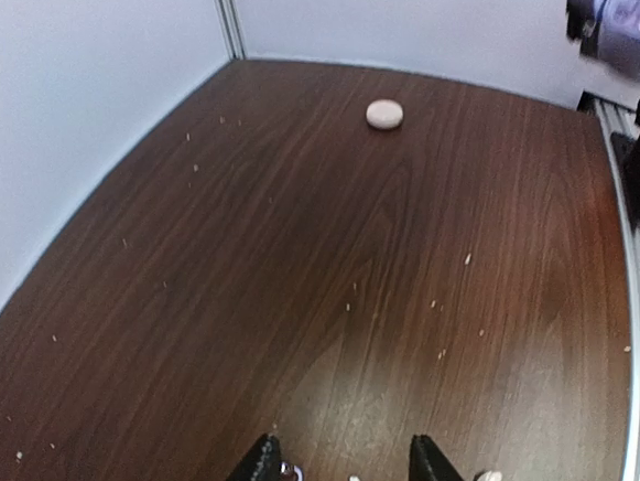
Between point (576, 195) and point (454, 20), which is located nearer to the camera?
point (576, 195)

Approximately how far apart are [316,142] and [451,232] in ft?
0.704

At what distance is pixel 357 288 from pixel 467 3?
51.2 centimetres

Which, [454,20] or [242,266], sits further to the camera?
[454,20]

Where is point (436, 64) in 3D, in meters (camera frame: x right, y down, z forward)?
(0.210, -0.327, 0.611)

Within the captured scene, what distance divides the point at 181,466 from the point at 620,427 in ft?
1.212

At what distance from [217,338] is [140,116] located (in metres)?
0.450

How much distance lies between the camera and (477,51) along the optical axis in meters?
0.556

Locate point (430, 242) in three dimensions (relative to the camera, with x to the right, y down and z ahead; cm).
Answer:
(10.9, 0.1, 35.5)

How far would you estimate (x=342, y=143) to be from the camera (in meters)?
0.467

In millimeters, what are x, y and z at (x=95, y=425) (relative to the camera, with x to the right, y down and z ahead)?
(-212, 167, 273)

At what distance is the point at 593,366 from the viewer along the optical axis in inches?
9.85

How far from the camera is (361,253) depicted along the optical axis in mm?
357

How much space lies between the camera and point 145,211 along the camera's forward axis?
0.437m

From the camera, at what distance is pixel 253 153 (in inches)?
18.79

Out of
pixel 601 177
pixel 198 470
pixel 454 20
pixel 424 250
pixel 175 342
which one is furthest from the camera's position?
pixel 454 20

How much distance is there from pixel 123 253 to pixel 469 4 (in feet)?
2.067

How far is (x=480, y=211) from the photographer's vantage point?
0.372 meters

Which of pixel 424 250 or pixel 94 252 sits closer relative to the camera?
pixel 424 250

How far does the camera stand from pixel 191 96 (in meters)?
0.618

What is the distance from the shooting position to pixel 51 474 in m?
0.242

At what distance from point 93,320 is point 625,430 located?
526mm

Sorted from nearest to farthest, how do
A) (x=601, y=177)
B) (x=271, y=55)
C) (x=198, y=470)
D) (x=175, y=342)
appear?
(x=198, y=470)
(x=175, y=342)
(x=601, y=177)
(x=271, y=55)
